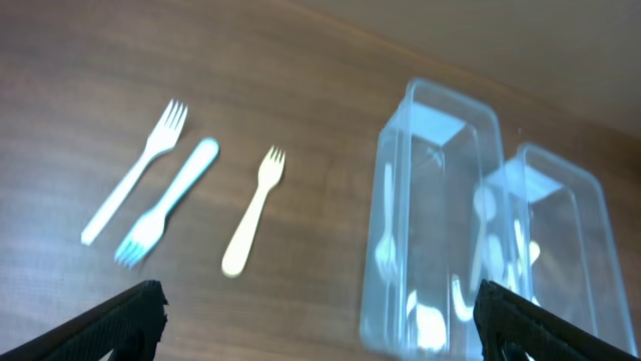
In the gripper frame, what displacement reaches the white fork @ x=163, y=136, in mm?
Left: 179 millimeters, down: 45 millimeters, forward: 283 millimeters
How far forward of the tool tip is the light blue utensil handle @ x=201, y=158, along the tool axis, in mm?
274 millimeters
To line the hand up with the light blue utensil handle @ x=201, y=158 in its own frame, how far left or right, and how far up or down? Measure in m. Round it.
Left: 0.14 meters, down: 0.07 meters
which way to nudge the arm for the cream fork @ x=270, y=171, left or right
Left
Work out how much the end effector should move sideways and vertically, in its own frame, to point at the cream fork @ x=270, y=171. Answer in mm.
Left: 60 millimeters, down: 89 millimeters
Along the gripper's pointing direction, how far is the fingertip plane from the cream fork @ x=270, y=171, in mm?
285 millimeters
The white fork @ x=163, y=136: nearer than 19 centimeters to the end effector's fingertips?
No
